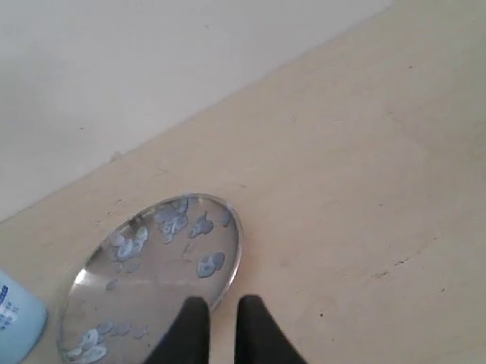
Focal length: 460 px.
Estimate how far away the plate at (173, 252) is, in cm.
41.7
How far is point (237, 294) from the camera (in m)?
0.378
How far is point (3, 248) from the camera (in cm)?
68.4
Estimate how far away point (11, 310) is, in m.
0.452
